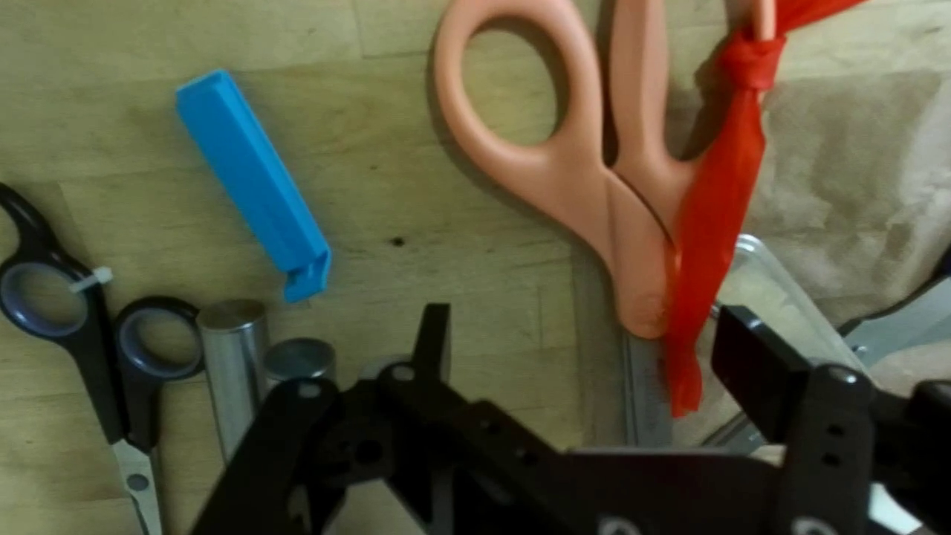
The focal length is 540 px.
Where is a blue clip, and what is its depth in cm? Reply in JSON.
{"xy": [252, 186], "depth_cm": 14.2}
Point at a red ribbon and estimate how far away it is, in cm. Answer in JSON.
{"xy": [716, 194], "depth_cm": 14.3}
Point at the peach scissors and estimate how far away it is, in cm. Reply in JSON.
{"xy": [587, 201], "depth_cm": 15.0}
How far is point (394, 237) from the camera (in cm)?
16.1
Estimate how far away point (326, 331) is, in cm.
17.4
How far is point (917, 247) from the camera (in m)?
0.163
